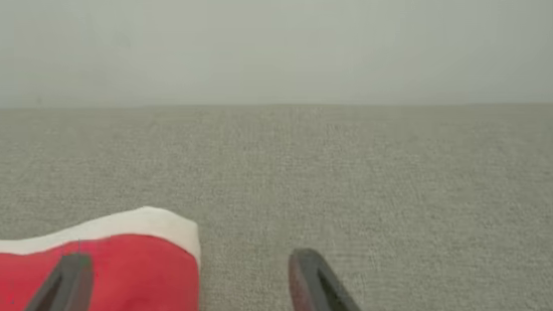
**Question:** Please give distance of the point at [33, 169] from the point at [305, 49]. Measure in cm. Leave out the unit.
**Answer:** 29.7

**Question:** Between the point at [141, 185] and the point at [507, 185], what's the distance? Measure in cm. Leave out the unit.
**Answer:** 20.1

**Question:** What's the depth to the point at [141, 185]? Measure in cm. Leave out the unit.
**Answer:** 27.3

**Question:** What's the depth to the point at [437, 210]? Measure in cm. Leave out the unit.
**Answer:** 26.3

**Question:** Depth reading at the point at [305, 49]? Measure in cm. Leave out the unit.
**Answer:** 50.5

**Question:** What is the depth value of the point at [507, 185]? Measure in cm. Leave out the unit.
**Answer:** 28.6

